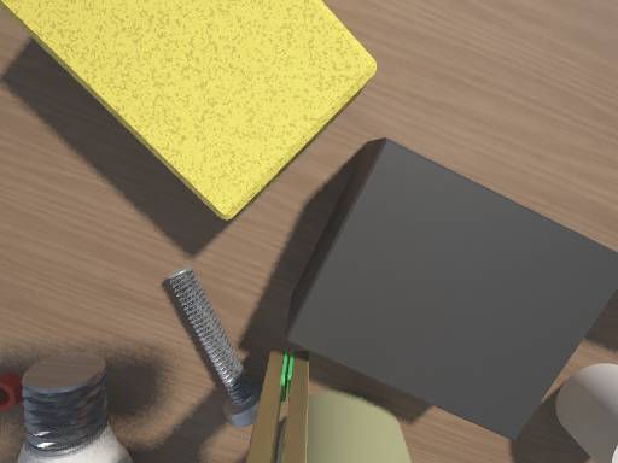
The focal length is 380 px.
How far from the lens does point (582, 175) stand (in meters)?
0.142

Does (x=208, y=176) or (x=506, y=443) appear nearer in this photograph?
(x=208, y=176)

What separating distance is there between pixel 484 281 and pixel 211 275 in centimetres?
9.9

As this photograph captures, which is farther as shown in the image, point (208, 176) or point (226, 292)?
point (226, 292)

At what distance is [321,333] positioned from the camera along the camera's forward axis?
0.376 ft

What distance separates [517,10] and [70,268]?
0.191m

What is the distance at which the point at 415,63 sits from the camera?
0.443 feet

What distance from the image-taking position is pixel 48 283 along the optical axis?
0.154 metres

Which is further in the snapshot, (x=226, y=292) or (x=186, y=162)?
(x=226, y=292)

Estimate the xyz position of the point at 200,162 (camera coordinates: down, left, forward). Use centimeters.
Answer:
(-1.9, 3.0, 10.6)

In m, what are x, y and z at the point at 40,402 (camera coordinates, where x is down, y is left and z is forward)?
(0.056, 0.088, 0.126)

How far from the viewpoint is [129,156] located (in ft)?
0.470

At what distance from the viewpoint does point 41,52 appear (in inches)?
5.37

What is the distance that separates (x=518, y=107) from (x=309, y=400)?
0.457ft

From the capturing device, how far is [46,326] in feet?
0.517

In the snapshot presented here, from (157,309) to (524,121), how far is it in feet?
0.517

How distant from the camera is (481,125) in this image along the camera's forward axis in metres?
0.139
